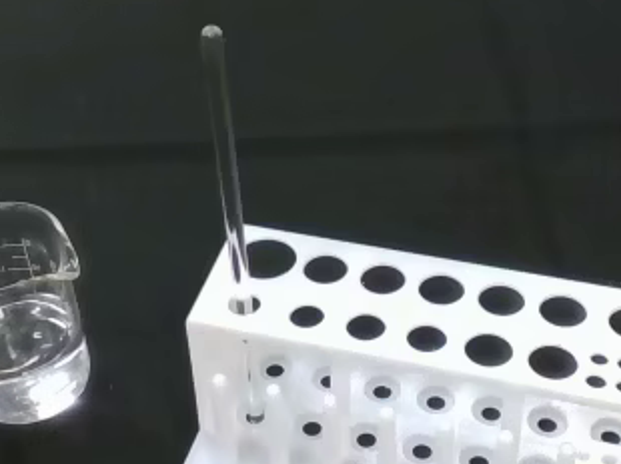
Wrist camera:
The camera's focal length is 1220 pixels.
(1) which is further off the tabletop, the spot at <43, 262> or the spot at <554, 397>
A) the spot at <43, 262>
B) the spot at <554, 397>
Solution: B)
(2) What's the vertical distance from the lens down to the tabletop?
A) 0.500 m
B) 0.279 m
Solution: A)
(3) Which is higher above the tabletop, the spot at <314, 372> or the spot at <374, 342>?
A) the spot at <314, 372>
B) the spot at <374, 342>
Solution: B)
